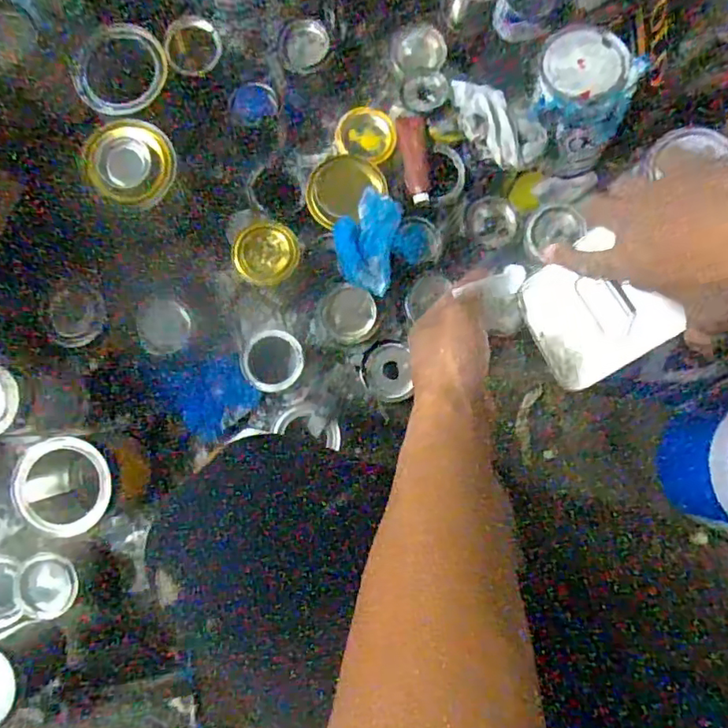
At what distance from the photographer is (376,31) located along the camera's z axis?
2.329 feet

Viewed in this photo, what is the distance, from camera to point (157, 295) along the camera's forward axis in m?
0.69

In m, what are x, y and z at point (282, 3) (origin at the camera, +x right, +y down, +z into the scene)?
(-0.102, -0.450, 0.711)

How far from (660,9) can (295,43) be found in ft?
1.37

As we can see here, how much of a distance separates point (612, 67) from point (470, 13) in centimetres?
17.7

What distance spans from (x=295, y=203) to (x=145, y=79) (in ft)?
0.71

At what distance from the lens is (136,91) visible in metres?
0.66

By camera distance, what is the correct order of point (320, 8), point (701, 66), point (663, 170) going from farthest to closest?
point (320, 8), point (663, 170), point (701, 66)

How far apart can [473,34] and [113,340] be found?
558 mm

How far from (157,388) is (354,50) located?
49.0cm

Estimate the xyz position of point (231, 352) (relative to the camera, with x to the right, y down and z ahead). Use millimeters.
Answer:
(-171, -15, 736)

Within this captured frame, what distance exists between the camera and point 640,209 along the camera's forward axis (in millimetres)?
669

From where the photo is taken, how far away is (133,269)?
666 mm

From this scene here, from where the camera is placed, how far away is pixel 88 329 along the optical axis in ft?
2.11

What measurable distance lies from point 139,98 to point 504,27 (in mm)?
428

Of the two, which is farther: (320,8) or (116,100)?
(320,8)

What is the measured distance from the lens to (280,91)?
0.73m

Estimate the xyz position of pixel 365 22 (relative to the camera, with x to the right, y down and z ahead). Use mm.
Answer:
(1, -425, 709)

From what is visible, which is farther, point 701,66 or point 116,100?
point 116,100

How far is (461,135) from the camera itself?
689 millimetres

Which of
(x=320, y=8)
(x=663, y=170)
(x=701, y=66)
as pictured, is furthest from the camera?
(x=320, y=8)

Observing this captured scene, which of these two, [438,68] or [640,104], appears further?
[438,68]

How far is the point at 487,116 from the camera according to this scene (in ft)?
2.09
